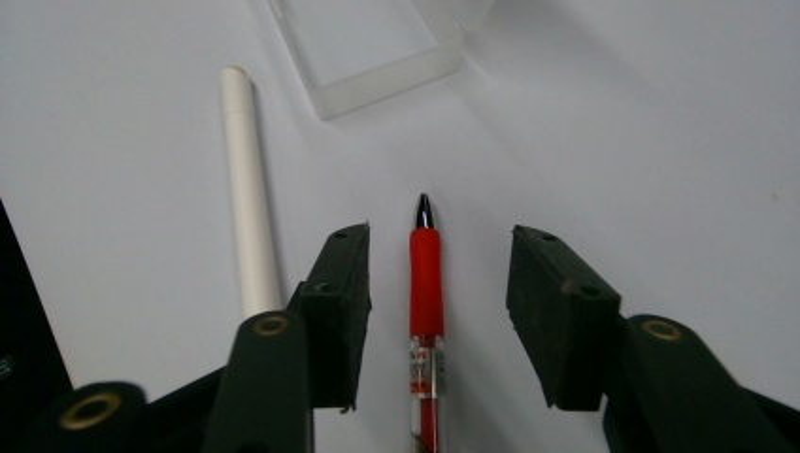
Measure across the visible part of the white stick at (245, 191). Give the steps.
Physical span ≈ 1.2 cm
Opposite edges: (233, 193), (265, 189)
Span in pixels = √((265 − 233)² + (193 − 189)²) = 32 px
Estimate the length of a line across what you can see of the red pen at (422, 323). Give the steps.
Physical span ≈ 1.1 cm
Opposite edges: (410, 323), (442, 323)
Span in pixels = 442 − 410 = 32 px
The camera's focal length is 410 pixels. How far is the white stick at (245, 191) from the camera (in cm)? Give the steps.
Distance from the camera = focal length × physical span / span in pixels = 410 × 1.2 / 32 = 15.4 cm
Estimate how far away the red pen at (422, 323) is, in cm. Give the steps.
Distance from the camera = focal length × physical span / span in pixels = 410 × 1.1 / 32 = 14.1 cm
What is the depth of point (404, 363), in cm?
14.6
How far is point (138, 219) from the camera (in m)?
0.170
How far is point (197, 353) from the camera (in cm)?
15.0
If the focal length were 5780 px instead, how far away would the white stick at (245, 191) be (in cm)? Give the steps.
Distance from the camera = focal length × physical span / span in pixels = 5780 × 1.2 / 32 = 216.8 cm
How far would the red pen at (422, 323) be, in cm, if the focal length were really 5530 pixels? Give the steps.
Distance from the camera = focal length × physical span / span in pixels = 5530 × 1.1 / 32 = 190.1 cm
